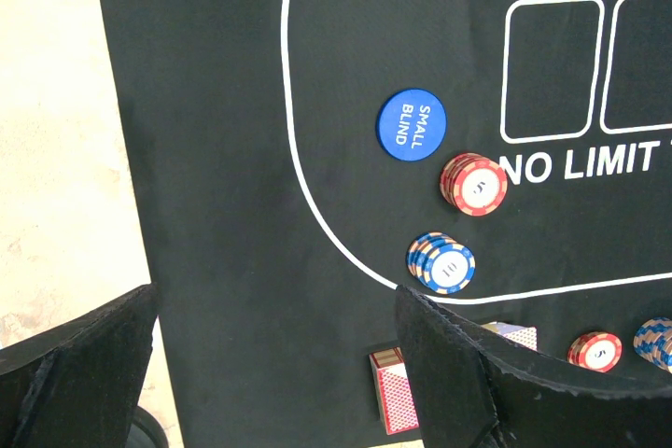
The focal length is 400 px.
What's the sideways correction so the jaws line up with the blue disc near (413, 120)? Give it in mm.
The left/right displacement of the blue disc near (413, 120) relative to the tool tip is 88 mm right.
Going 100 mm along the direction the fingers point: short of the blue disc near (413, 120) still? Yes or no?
yes
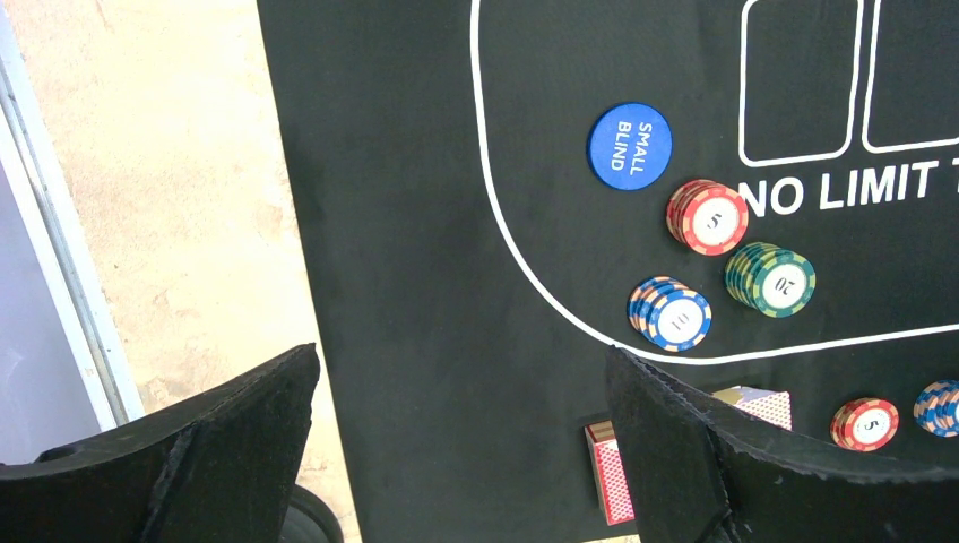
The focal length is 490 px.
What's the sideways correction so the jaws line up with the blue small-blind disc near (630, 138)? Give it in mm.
The left/right displacement of the blue small-blind disc near (630, 138) relative to the tool tip is 90 mm right.
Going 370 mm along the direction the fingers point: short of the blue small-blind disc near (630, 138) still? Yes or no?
no
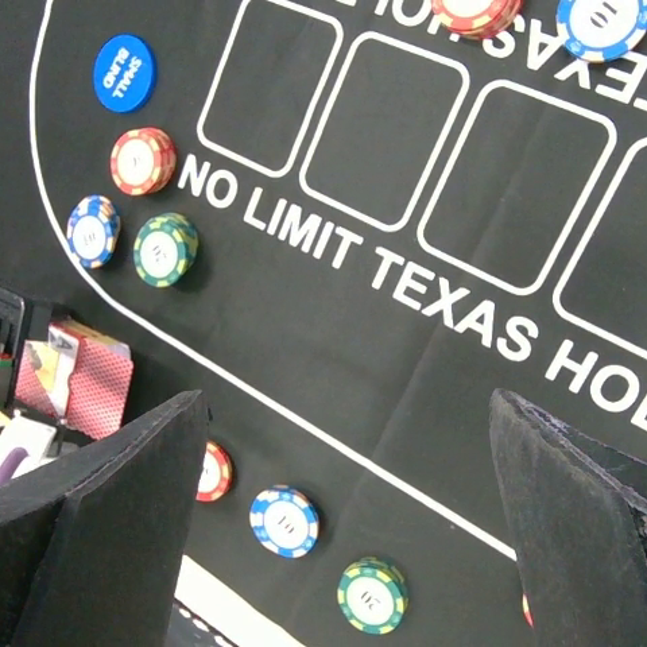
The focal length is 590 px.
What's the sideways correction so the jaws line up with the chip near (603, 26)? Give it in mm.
The left/right displacement of the chip near (603, 26) relative to the tool tip is 117 mm right.
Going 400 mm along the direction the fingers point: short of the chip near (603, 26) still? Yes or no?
no
